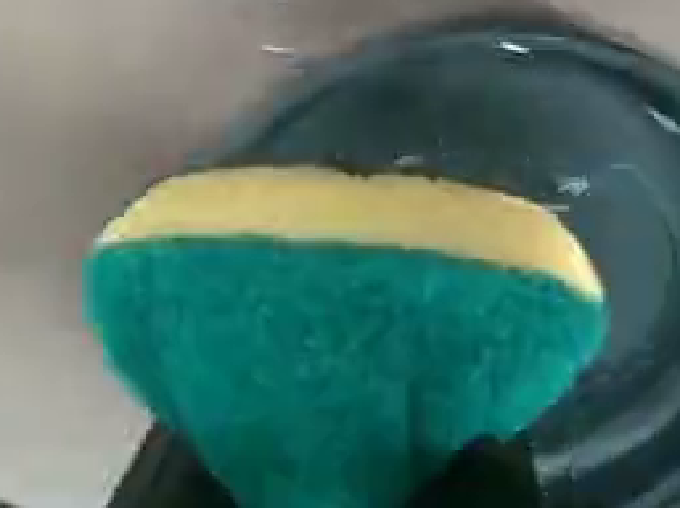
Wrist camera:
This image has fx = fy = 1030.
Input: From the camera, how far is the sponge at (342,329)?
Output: 12.3 centimeters
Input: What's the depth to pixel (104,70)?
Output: 25.4 centimeters
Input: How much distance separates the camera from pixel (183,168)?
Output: 26.7 centimeters
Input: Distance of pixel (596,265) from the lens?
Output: 27.3 centimeters
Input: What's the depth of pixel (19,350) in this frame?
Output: 30.1 centimeters
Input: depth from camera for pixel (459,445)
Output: 12.9 centimeters
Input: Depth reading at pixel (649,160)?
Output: 25.5 centimeters
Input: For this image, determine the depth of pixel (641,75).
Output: 22.5 centimeters
